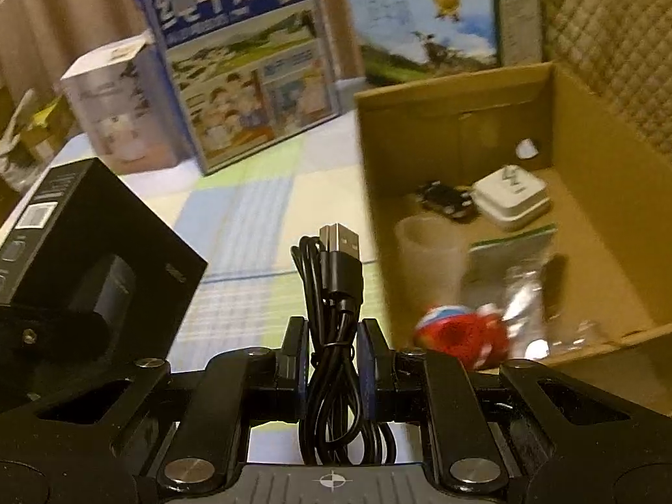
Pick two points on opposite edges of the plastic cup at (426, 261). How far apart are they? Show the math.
Actual size ~ 5.3 cm
Endpoints: (399, 265), (467, 256)
Size in pixels = sqrt((467 - 399)**2 + (265 - 256)**2) = 69 px
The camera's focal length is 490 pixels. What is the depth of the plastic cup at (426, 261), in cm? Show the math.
Distance from the camera = focal length * actual size / size in pixels = 490 * 5.3 / 69 = 37.6 cm
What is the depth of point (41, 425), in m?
0.060
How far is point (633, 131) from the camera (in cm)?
31.3
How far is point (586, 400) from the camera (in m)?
0.073
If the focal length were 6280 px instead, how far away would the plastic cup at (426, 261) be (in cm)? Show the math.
Distance from the camera = focal length * actual size / size in pixels = 6280 * 5.3 / 69 = 482.4 cm
